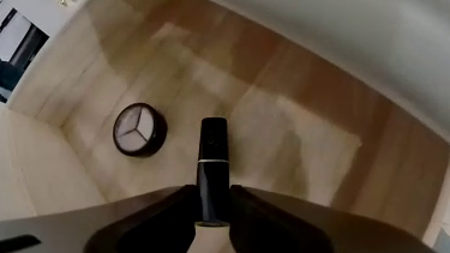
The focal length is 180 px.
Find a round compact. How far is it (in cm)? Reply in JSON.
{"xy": [139, 130], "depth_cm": 15.3}
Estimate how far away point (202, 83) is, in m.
0.175
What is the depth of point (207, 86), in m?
0.172
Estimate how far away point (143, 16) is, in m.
0.223
